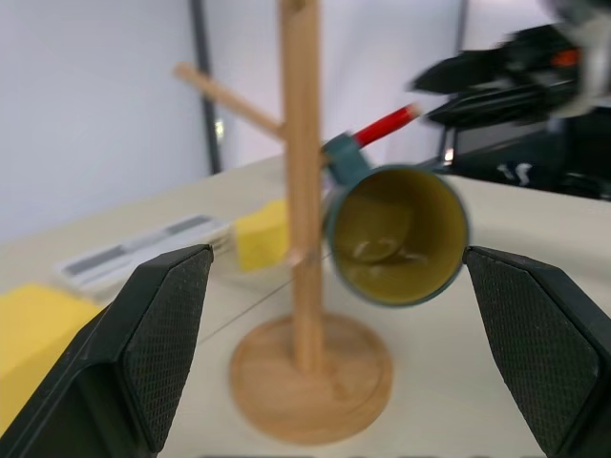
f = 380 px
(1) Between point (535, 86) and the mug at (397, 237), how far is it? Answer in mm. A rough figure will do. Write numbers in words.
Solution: one hundred thirty-seven millimetres
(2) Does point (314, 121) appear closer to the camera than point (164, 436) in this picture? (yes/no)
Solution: no
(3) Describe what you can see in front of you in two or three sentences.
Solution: A wooden stand with a round base and pegs is on a pale tabletop, and a mug with a yellowish inside hangs from a peg with a red end. Yellow objects and a flat white item are on the table to the left and behind the stand. My dark gripper fingers reach in from the lower corners, and another dark gripper or robot arm is blurred at the upper right.
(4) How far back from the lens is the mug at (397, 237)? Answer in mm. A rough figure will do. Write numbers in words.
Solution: two hundred forty-two millimetres
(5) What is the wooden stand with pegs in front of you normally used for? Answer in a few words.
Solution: Hanging mugs or cups
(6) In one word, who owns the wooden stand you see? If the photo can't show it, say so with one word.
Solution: Unknown
